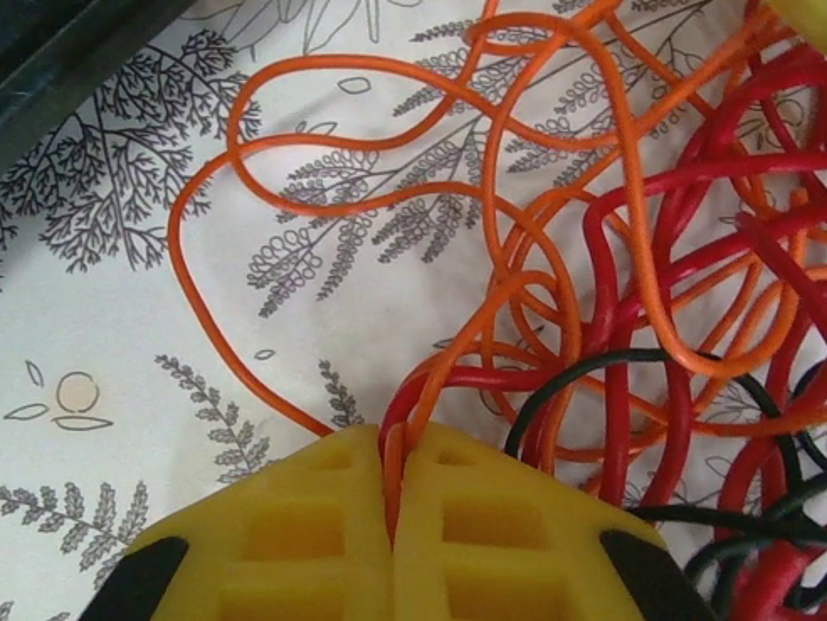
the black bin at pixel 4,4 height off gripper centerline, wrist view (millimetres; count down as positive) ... -61
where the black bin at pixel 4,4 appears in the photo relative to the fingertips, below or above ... above
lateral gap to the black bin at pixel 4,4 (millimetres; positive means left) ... +50
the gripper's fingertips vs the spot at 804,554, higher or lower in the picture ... higher
